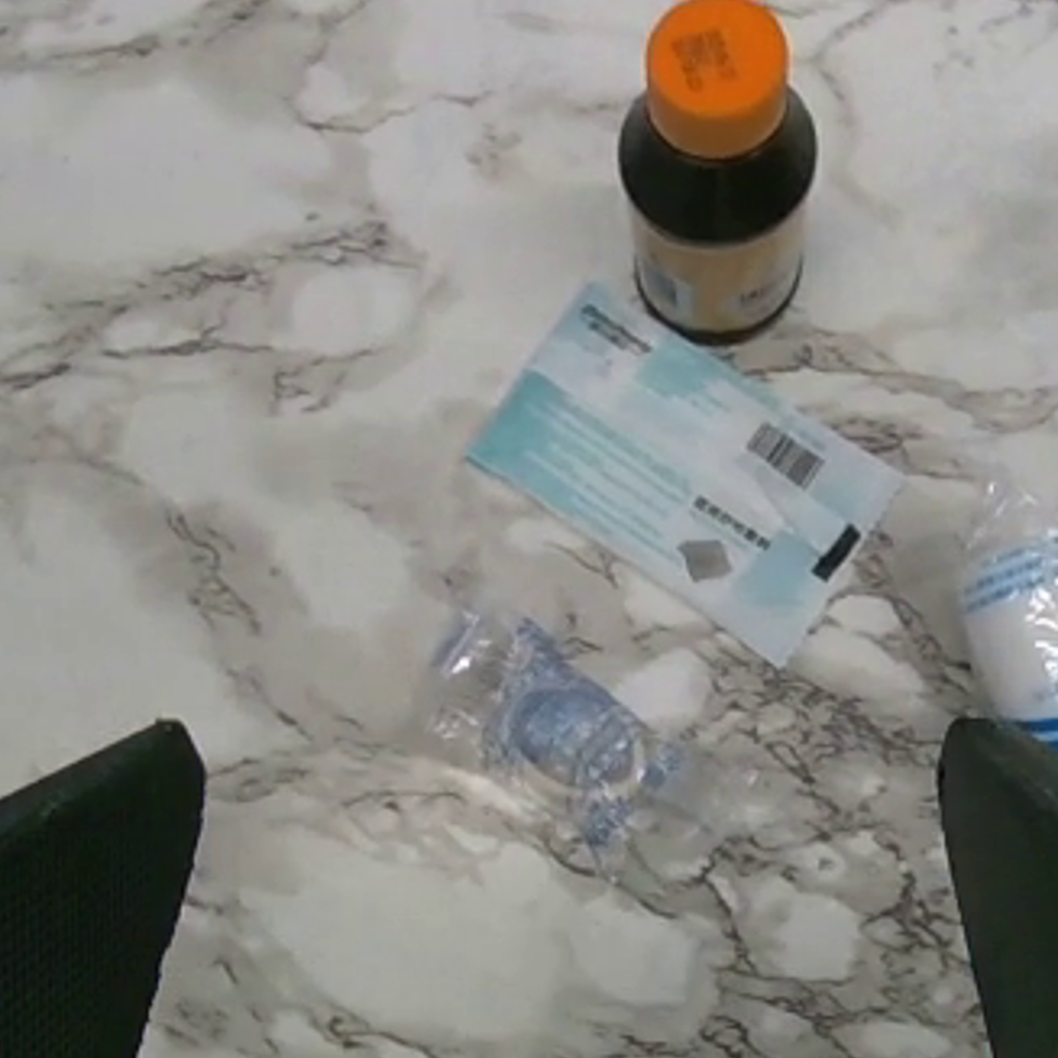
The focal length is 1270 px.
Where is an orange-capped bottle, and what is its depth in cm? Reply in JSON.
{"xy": [719, 140], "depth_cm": 25.7}
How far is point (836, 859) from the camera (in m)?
0.315
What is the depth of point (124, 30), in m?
0.373
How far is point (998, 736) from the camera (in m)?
0.136
